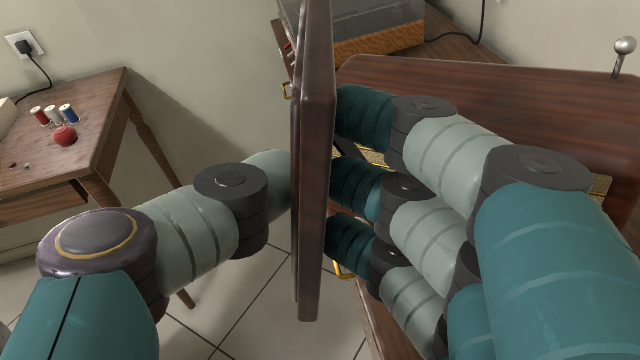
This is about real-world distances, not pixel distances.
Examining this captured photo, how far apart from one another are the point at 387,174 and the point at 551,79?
339 millimetres

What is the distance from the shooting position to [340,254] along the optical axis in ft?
0.671

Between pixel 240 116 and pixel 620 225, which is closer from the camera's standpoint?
pixel 620 225

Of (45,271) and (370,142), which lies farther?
(370,142)

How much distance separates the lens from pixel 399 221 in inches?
6.40

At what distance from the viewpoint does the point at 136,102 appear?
154.7cm

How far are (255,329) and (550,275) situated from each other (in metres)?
1.462

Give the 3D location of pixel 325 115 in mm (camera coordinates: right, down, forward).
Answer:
(2, -22, 132)

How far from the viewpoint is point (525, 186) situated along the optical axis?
0.335 ft

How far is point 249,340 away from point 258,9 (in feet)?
3.878

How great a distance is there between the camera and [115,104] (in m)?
1.252

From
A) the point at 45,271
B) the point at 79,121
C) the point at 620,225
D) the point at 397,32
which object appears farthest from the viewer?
the point at 79,121

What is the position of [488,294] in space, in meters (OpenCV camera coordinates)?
(0.038, 0.026, 0.089)

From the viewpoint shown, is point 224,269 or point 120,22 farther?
point 224,269

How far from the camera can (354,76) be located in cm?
50.4

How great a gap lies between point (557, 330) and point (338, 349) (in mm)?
1352

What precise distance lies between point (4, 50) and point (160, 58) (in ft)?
1.621

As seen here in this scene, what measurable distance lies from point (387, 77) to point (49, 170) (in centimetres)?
94.2

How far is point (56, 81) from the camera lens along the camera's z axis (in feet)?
4.703

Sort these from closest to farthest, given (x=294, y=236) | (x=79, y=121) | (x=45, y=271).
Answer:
1. (x=45, y=271)
2. (x=294, y=236)
3. (x=79, y=121)

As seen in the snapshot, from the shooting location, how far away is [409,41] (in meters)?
1.015

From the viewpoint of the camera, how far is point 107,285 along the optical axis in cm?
10.9

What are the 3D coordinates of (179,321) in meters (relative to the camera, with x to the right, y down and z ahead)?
(-0.535, 0.538, 1.498)
